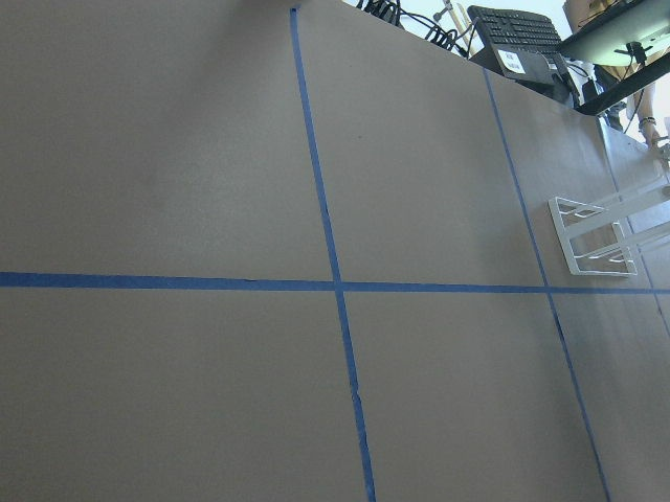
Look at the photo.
Q1. Between point (553, 26) and point (641, 50), what's closest to the camera?
A1. point (641, 50)

Q2. How far is point (233, 363) from point (381, 482)? No need to be exact. Spell it out.
A2. seven inches

Q3. Compute the norm of the vector from point (13, 311) to point (148, 113). No need to be exact. Spell it out.
A3. eight inches

Q4. What distance separates point (381, 482) from the camera? No need to be exact. Spell it out.
A4. seventeen inches

Q5. So how far away from us is point (13, 311) in this picture? No need to be exact. Spell it out.
A5. twelve inches

Q6. Out of point (514, 484) and point (233, 363), which is closer in?
A6. point (233, 363)

Q7. how far apart point (514, 484) and point (553, 26)
No need to be exact. Spell it out.
A7. fifty-two inches

Q8. camera to point (148, 113) distance pls
No need to be exact. Spell it out.
A8. seventeen inches

